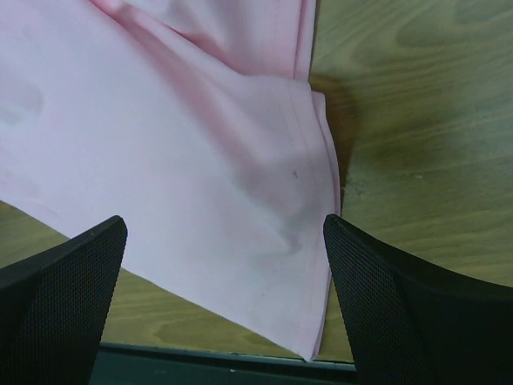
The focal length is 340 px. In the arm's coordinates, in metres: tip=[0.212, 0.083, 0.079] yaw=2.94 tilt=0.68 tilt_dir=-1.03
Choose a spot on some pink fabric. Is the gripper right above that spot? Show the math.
Pink fabric: at (140, 93)
Spot straight below the gripper: (281, 172)
Offset right in the picture ≈ -0.103 m
Offset up in the picture ≈ 0.040 m
Picture right, in the arm's axes = (cos(yaw), sin(yaw)) = (cos(2.94), sin(2.94)) = (-0.980, 0.200)
Picture up, in the arm's axes = (-sin(yaw), cos(yaw)) = (-0.200, -0.980)
Move = offset right × picture right + offset up × picture up = -0.103 × (-0.980, 0.200) + 0.040 × (-0.200, -0.980) = (0.093, -0.060) m
Goal = tip + move = (0.212, 0.083) + (0.093, -0.060) = (0.305, 0.023) m
Length of the move = √(0.093² + (-0.060)²) = 0.111 m
Lined up (within 0.02 m)? 0.111 ≥ 0.02, so no
